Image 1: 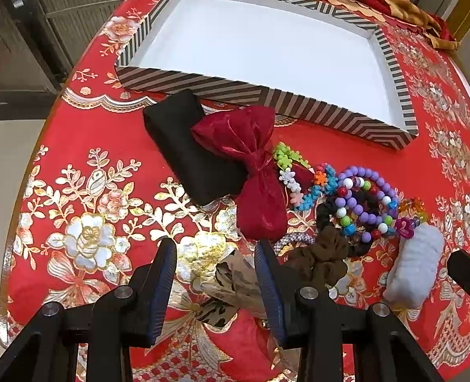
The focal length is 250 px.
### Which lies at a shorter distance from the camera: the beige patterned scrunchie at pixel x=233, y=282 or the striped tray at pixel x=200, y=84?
beige patterned scrunchie

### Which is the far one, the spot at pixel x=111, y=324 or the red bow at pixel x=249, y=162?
red bow at pixel x=249, y=162

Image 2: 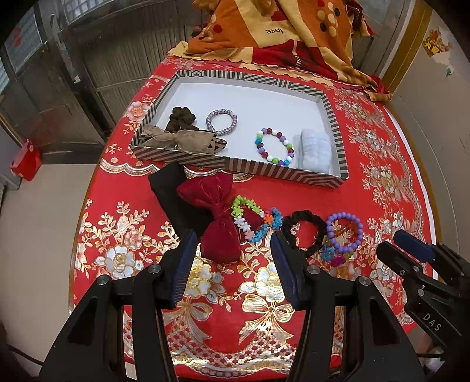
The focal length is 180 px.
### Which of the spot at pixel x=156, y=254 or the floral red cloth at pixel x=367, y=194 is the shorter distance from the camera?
spot at pixel x=156, y=254

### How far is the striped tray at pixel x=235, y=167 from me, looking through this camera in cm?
24.7

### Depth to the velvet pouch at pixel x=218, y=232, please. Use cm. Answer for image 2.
19.8

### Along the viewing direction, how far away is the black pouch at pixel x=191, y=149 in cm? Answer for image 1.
18.4

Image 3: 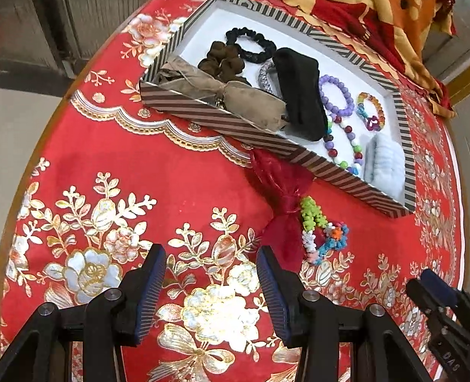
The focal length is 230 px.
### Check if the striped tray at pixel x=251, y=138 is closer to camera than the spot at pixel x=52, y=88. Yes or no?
yes

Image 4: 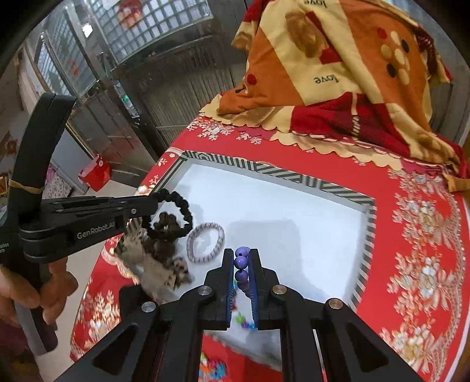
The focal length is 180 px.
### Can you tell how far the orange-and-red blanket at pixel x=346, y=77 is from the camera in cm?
26.9

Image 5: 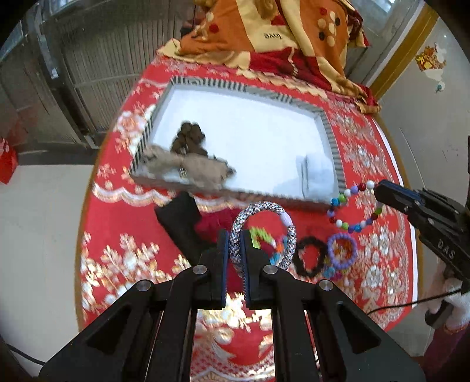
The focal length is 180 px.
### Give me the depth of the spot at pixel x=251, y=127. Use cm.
31.2

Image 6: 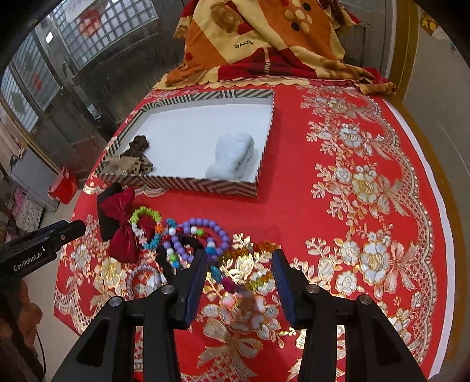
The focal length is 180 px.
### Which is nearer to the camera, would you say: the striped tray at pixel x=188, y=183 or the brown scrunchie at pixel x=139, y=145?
striped tray

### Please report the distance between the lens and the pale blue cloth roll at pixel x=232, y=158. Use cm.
21.7

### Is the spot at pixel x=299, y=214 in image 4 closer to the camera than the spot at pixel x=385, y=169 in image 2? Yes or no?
yes

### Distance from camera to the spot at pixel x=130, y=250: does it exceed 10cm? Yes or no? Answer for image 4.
yes

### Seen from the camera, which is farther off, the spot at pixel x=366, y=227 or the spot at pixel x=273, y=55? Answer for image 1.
spot at pixel x=273, y=55

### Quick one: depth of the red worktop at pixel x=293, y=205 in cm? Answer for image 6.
22.0

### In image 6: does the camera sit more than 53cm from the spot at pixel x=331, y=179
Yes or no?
no

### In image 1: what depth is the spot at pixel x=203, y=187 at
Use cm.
18.1

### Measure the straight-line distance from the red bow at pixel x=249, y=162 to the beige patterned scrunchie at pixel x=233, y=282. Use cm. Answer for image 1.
8.8

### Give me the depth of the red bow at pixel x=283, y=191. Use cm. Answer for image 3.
18.9

